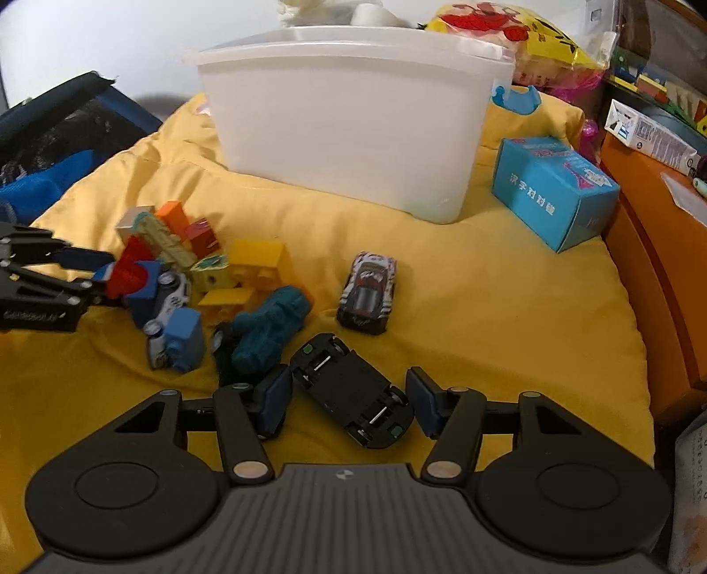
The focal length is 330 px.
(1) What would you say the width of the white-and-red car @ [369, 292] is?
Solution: 2.7 centimeters
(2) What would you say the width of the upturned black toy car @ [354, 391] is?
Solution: 2.6 centimeters
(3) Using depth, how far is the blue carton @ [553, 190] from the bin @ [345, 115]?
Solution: 16.3 centimeters
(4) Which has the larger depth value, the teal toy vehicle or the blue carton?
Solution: the blue carton
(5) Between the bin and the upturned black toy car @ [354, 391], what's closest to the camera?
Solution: the upturned black toy car
